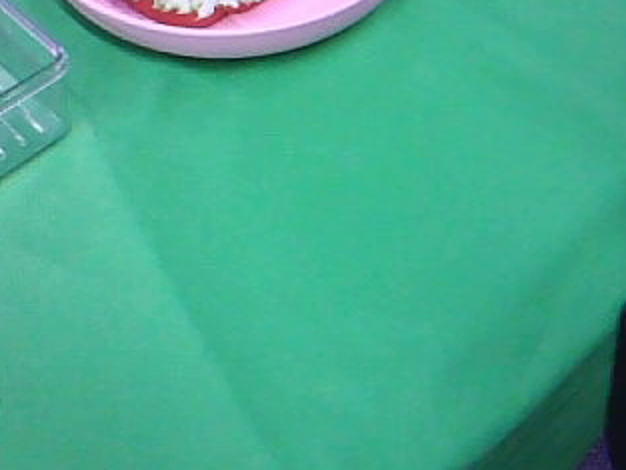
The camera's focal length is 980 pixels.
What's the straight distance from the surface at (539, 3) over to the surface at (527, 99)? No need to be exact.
They're about 3 in apart.
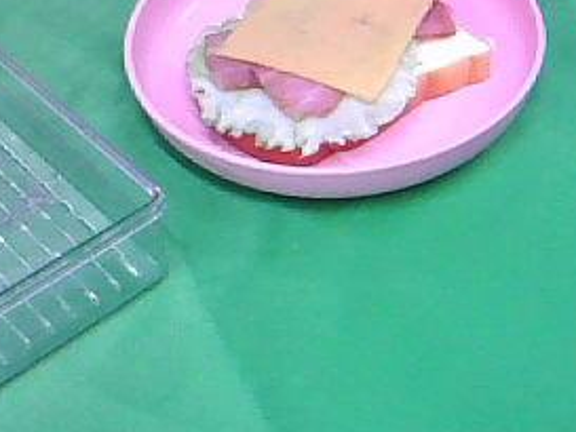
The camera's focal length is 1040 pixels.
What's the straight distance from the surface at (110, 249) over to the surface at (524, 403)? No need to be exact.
They're about 7 in apart.
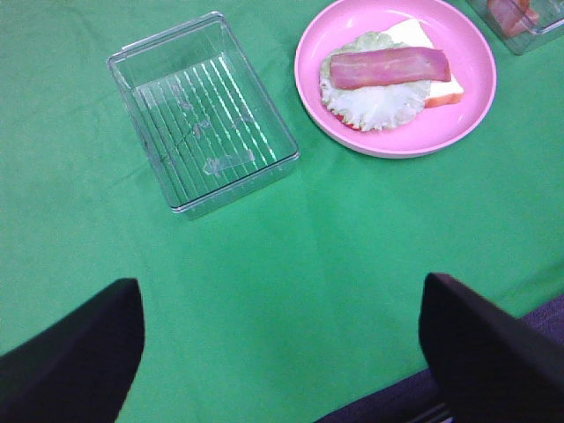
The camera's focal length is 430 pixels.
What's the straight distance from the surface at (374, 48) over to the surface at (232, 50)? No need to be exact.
They're about 6 in apart.
